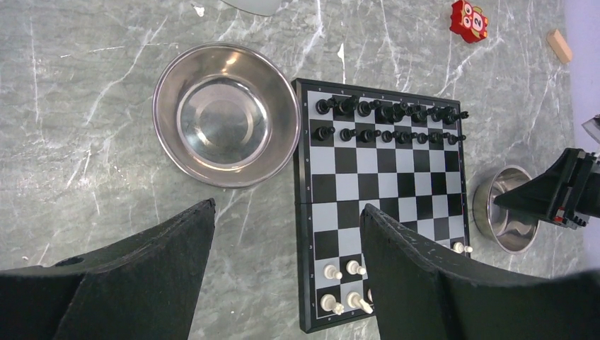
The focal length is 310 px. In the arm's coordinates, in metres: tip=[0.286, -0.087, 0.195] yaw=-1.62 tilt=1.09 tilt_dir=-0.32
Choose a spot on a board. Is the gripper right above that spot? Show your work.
Board: pixel (405, 177)
Going straight down, the gripper lands at: (212, 210)
Offset right in the image ≈ 0.244 m
Offset up in the image ≈ 0.045 m
Image right, in the arm's axes = (cos(yaw), sin(yaw)) = (cos(-1.62), sin(-1.62)) = (-0.049, -0.999)
Image up, in the arm's axes = (-sin(yaw), cos(yaw)) = (0.999, -0.049)
Move = offset right × image right + offset up × image up = 0.244 × (-0.049, -0.999) + 0.045 × (0.999, -0.049) = (0.033, -0.246) m
Goal = tip + move = (0.286, -0.087) + (0.033, -0.246) = (0.319, -0.333) m
Distance to move = √(0.033² + (-0.246)²) = 0.248 m
Lined up (within 0.02 m)? 0.248 ≥ 0.02, so no
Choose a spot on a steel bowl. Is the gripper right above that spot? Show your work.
Steel bowl: pixel (226, 108)
Going straight down, the gripper lands at: (212, 210)
Offset right in the image ≈ 0.007 m
Offset up in the image ≈ 0.106 m
Image right, in the arm's axes = (cos(yaw), sin(yaw)) = (cos(-1.62), sin(-1.62)) = (-0.049, -0.999)
Image up, in the arm's axes = (-sin(yaw), cos(yaw)) = (0.999, -0.049)
Move = offset right × image right + offset up × image up = 0.007 × (-0.049, -0.999) + 0.106 × (0.999, -0.049) = (0.106, -0.012) m
Goal = tip + move = (0.286, -0.087) + (0.106, -0.012) = (0.392, -0.099) m
Distance to move = √(0.106² + (-0.012)²) = 0.107 m
Lined up (within 0.02 m)? 0.107 ≥ 0.02, so no
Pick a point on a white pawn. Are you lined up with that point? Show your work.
White pawn: pixel (330, 304)
Going straight down, the gripper lands at: (212, 210)
Offset right in the image ≈ 0.128 m
Offset up in the image ≈ -0.103 m
Image right, in the arm's axes = (cos(yaw), sin(yaw)) = (cos(-1.62), sin(-1.62)) = (-0.049, -0.999)
Image up, in the arm's axes = (-sin(yaw), cos(yaw)) = (0.999, -0.049)
Move = offset right × image right + offset up × image up = 0.128 × (-0.049, -0.999) + (-0.103) × (0.999, -0.049) = (-0.109, -0.123) m
Goal = tip + move = (0.286, -0.087) + (-0.109, -0.123) = (0.177, -0.210) m
Distance to move = √((-0.109)² + (-0.123)²) = 0.164 m
Lined up (within 0.02 m)? 0.164 ≥ 0.02, so no
